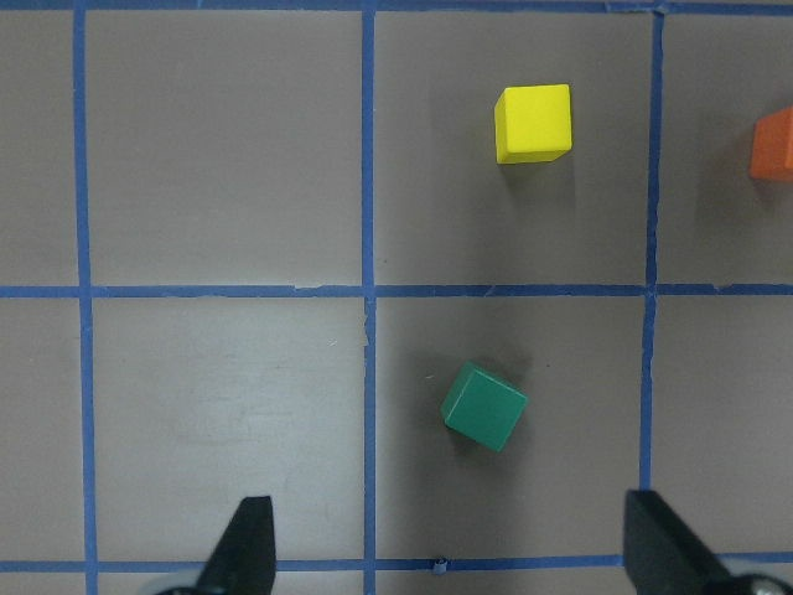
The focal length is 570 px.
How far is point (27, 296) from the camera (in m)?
0.483
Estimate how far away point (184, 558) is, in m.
0.497
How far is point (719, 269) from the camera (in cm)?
49.4
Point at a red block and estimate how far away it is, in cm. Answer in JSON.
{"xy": [772, 154], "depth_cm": 46.1}
